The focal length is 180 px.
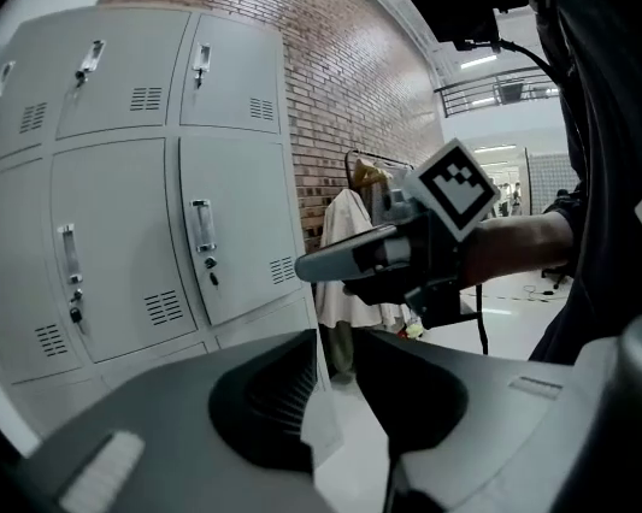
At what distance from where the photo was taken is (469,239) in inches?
5.10

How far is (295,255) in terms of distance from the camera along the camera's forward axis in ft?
1.686

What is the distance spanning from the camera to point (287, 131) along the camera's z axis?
460mm

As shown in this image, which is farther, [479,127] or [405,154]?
[479,127]

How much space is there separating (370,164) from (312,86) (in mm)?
712

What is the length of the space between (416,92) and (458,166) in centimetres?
375.3

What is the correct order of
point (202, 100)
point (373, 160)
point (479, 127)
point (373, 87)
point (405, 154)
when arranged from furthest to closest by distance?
point (479, 127) → point (405, 154) → point (373, 87) → point (373, 160) → point (202, 100)

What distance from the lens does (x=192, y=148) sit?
31.6cm

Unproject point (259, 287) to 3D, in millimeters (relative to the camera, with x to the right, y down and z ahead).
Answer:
(-155, 78, 451)

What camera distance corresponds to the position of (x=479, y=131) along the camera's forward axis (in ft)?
8.157

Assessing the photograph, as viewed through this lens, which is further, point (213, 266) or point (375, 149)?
point (375, 149)

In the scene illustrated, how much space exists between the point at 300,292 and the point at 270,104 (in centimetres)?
55.4

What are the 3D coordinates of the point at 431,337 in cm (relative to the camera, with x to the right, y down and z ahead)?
(95.0, 73.0, 135.8)

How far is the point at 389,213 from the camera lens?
0.591ft

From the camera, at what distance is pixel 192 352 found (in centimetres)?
35.4

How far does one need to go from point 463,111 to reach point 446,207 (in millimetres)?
5033

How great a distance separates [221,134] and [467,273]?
0.526 meters

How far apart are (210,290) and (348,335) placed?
0.793m

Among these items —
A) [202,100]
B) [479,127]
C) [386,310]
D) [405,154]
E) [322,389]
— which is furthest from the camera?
[479,127]

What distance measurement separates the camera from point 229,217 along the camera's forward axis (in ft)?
1.283

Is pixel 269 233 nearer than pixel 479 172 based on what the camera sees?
No

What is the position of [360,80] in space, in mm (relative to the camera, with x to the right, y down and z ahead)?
(342, -1691, 1269)

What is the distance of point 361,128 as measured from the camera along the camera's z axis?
51.72 inches
